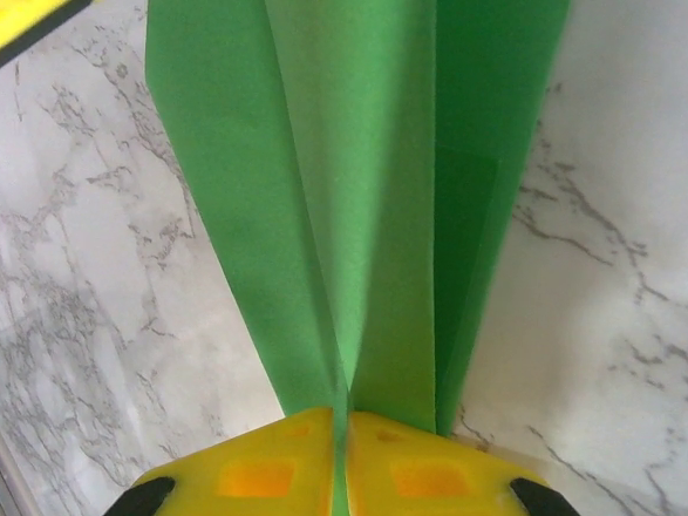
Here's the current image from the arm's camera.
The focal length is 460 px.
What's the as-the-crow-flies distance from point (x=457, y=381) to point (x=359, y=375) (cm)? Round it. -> 2 cm
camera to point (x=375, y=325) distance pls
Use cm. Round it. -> 8 cm
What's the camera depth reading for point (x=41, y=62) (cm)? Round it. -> 16 cm
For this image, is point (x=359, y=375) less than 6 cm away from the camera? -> no
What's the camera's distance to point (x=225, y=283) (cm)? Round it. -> 11 cm
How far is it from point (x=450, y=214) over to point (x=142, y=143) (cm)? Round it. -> 9 cm
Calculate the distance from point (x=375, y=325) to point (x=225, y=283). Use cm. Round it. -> 5 cm
